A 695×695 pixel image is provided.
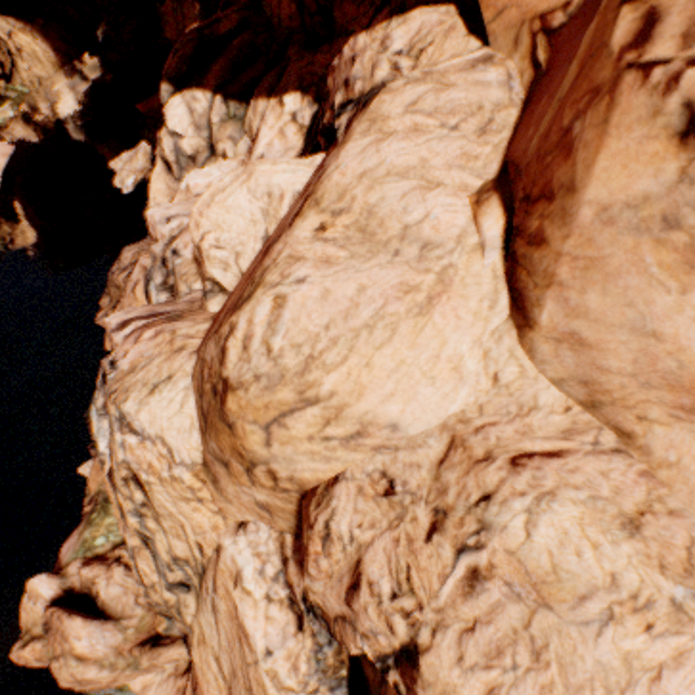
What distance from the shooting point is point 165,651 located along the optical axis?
1239cm

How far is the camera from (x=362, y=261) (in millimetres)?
7827

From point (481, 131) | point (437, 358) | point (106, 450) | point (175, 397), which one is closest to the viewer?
point (437, 358)

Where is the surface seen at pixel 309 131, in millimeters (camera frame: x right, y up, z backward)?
(-971, 5609, -16136)

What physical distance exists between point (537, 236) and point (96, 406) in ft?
27.7

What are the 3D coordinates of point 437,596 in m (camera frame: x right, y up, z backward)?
(0.86, -2.38, -5.76)

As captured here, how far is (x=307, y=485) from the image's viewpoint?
7467 mm

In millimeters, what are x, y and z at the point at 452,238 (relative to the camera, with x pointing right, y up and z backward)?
(1366, 1397, -7890)

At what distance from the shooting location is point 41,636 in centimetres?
1383

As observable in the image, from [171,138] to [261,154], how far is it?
404 cm

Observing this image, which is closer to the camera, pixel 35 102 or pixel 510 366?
pixel 510 366

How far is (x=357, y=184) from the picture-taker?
853cm

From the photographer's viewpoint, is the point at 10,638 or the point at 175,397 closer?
the point at 175,397

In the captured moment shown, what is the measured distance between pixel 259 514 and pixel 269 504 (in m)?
0.54

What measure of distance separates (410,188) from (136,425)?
5.47m

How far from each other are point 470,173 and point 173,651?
35.4ft

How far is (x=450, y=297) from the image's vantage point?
296 inches

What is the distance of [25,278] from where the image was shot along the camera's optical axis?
76.4ft

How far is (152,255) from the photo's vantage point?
15.7 metres

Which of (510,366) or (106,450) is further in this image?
(106,450)

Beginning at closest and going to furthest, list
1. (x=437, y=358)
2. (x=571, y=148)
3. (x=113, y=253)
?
1. (x=571, y=148)
2. (x=437, y=358)
3. (x=113, y=253)

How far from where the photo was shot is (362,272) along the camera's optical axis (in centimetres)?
773

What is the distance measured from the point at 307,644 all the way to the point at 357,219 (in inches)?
229
